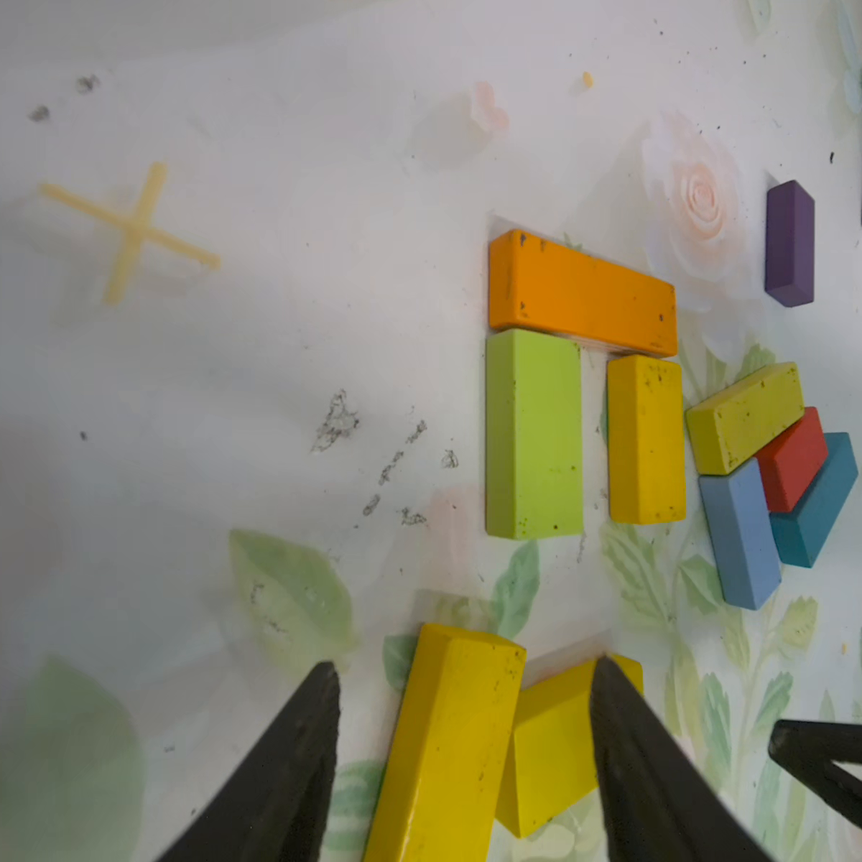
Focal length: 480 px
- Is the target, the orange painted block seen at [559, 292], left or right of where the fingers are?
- right
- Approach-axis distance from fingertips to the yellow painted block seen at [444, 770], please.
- 11 millimeters
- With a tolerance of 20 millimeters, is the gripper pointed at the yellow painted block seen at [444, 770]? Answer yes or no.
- no
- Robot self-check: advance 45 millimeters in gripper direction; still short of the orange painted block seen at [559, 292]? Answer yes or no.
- yes
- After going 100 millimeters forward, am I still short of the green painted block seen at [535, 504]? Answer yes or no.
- no
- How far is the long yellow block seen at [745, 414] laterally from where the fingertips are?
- right by 129 millimeters
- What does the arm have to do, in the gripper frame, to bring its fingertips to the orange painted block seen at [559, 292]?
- right by 30 millimeters, then up by 50 millimeters, then forward by 98 millimeters
